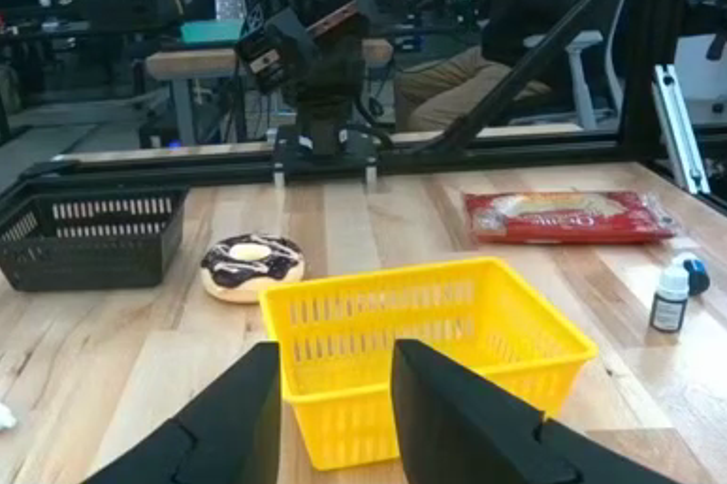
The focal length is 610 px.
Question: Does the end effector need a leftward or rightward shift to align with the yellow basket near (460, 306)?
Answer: right

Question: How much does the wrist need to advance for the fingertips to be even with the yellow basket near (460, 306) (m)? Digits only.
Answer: 0.262

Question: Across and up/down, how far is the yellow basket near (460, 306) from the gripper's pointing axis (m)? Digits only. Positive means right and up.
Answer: [0.101, -0.107]

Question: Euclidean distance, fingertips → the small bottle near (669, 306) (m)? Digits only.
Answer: 0.370

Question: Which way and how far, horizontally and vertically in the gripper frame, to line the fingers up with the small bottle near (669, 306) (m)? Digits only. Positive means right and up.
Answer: [0.237, -0.108]

